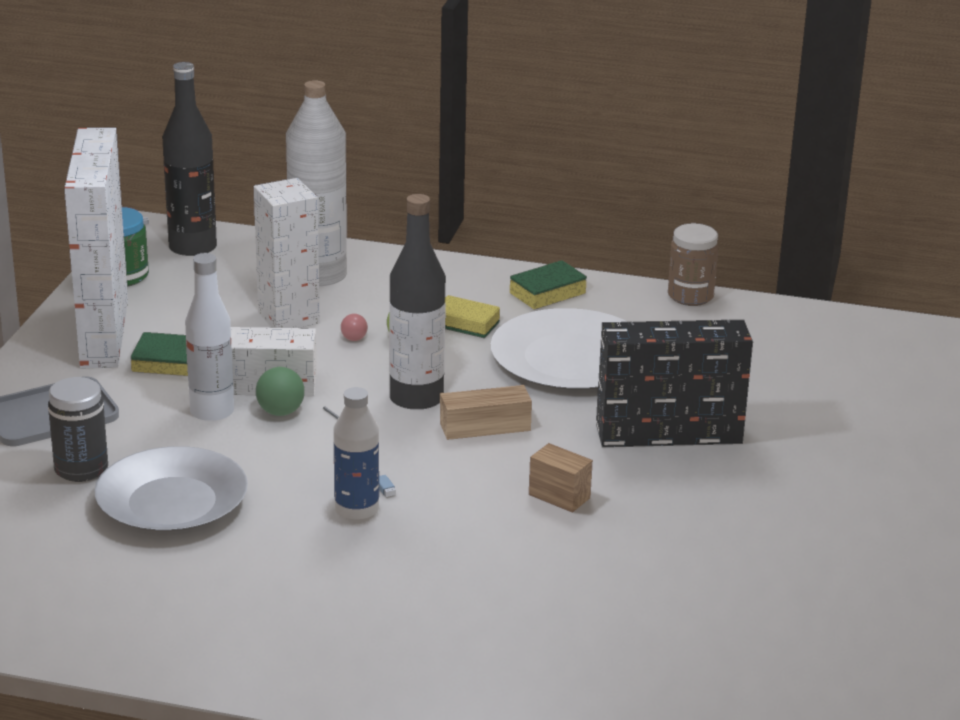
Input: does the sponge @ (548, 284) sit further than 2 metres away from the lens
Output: Yes.
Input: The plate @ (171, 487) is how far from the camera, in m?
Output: 2.63 metres.
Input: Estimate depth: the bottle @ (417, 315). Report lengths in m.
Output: 2.74 metres.
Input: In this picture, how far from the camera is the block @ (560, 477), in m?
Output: 2.59 metres.
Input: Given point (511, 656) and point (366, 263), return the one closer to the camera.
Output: Point (511, 656).
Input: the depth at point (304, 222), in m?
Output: 2.93 metres.
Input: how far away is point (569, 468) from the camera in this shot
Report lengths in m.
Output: 2.59 metres.
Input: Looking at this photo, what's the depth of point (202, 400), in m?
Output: 2.77 metres.
